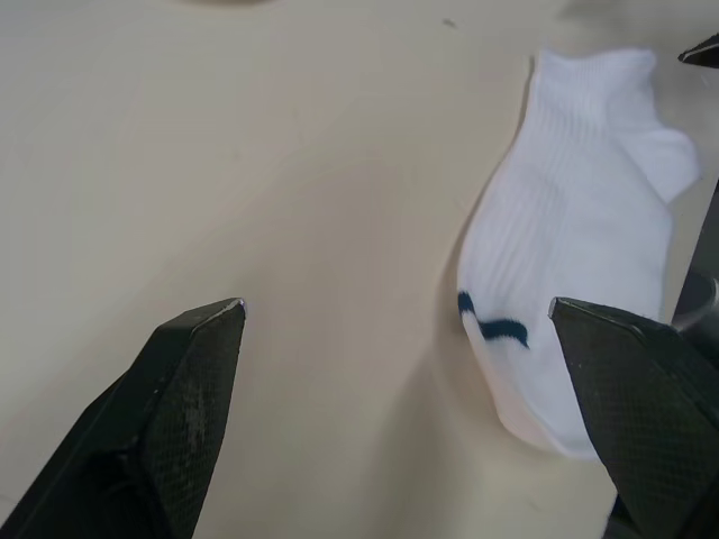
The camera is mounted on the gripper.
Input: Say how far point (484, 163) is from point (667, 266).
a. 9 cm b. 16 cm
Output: a. 9 cm
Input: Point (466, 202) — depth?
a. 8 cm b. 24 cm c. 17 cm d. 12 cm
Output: c. 17 cm
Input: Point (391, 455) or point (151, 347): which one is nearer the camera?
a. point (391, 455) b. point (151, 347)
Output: b. point (151, 347)
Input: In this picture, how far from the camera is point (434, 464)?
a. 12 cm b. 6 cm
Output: a. 12 cm
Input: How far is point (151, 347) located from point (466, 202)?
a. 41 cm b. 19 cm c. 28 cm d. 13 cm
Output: d. 13 cm
